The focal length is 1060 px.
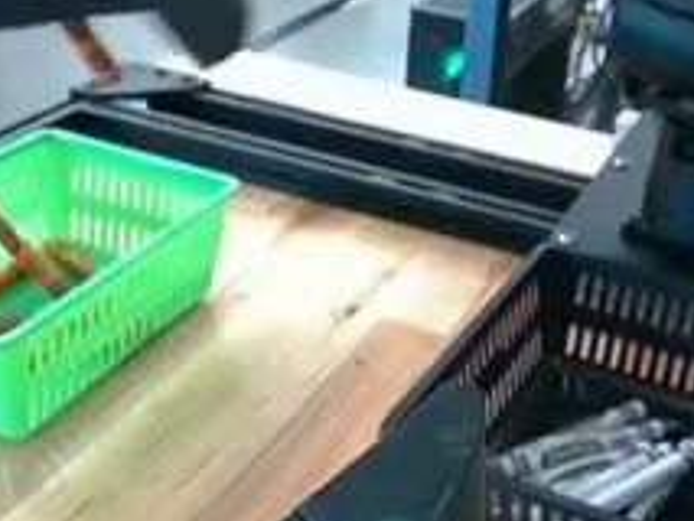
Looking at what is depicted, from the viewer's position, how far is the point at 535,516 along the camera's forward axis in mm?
331

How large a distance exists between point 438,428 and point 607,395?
1.237 feet

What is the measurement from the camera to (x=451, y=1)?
209.6cm

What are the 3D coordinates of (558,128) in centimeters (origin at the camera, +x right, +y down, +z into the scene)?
(14.3, -8.8, 69.5)

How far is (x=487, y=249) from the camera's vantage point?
558mm

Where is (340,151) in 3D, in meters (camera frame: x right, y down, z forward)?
(-0.001, -0.066, 0.648)

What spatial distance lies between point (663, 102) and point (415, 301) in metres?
0.151

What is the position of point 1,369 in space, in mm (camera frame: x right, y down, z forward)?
(-119, 38, 394)

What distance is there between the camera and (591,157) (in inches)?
25.60

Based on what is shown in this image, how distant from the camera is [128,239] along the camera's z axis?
0.527 meters

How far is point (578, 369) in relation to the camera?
0.457 meters

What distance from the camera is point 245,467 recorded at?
41.1 centimetres

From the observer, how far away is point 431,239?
568mm

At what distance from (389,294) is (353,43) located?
9.868 ft

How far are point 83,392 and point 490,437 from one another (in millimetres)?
165

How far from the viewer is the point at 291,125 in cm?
65.9

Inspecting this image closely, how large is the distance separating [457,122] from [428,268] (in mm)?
189

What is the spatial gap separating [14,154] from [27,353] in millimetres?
149
